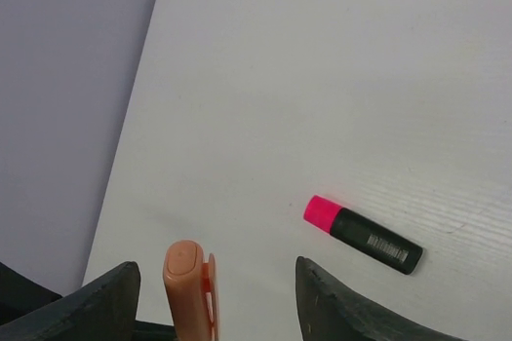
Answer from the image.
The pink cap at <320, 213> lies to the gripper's right.
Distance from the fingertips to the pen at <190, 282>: 18 mm.
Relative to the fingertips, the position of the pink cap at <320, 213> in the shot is higher.
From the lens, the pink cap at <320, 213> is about 340 mm away.
